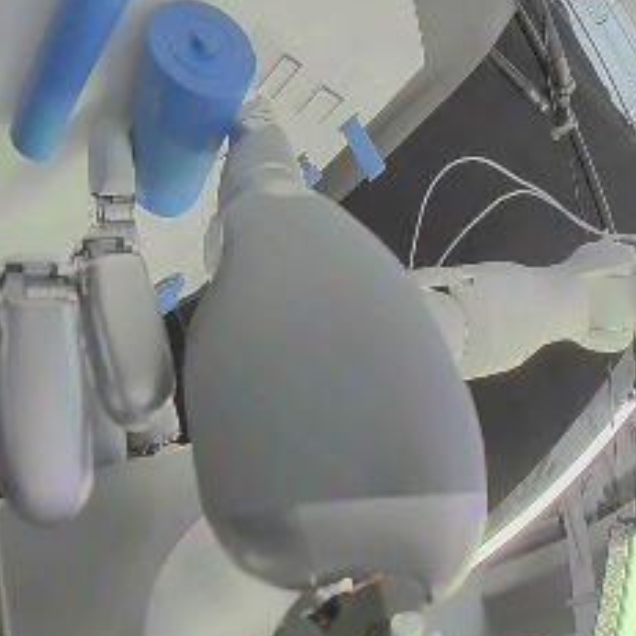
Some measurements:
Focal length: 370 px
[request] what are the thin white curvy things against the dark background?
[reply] Cables, by the look of them
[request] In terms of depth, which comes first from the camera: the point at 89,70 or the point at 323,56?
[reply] Looks like the point at 89,70.
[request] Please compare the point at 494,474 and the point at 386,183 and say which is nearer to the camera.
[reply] The point at 386,183 is closer to the camera.
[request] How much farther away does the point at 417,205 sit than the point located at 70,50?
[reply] by 720 millimetres
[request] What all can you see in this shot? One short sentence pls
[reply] A grey robot hand, two blue cylinders, a pale slotted panel with blue tabs, another light-coloured robot arm, thin white cables and some metal framing.
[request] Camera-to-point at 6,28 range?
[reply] 51 millimetres from the camera.
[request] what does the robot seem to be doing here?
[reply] Grasping or handling a cylindrical part
